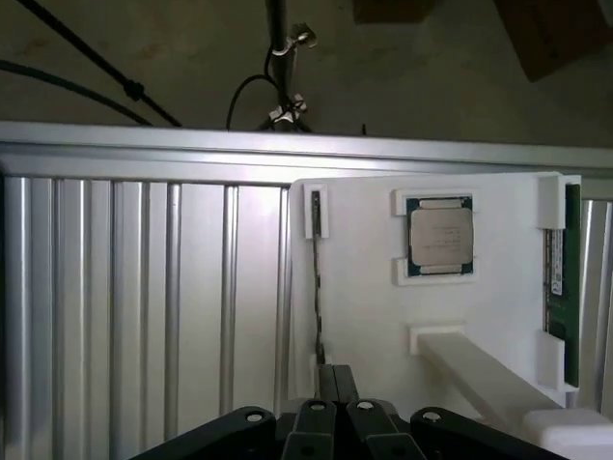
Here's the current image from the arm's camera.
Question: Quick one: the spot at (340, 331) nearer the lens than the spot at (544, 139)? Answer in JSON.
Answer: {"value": true}

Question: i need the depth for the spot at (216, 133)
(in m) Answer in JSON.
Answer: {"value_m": 0.265}

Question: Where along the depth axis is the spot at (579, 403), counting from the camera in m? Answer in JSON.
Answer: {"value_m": 0.285}

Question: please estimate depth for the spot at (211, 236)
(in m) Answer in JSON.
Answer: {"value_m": 0.268}

